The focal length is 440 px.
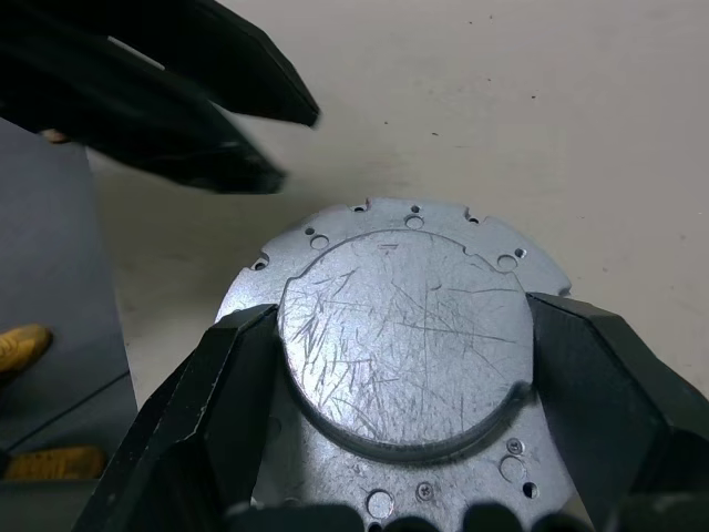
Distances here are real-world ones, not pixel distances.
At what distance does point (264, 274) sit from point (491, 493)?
6.8 cm

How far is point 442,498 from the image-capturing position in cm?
7.8

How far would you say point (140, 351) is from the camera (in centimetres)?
13.8

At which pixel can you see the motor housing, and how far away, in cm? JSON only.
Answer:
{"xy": [404, 344], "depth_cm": 9.2}

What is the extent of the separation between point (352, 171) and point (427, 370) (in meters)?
0.114

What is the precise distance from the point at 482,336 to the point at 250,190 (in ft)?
0.237

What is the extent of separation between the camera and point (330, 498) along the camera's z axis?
0.078 m

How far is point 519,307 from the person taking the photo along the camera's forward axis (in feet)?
0.316

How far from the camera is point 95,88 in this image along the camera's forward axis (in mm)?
91

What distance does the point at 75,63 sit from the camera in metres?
0.090

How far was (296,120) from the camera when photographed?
144 mm

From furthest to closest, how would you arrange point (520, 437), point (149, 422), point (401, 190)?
1. point (401, 190)
2. point (520, 437)
3. point (149, 422)

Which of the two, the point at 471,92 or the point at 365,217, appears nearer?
the point at 365,217

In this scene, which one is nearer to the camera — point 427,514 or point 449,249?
point 427,514

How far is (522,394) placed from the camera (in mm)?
87

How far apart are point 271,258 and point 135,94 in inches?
1.87

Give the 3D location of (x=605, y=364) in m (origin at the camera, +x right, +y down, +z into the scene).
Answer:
(0.041, 0.016, 0.070)

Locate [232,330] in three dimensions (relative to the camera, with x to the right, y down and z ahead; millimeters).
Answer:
(-22, 12, 81)
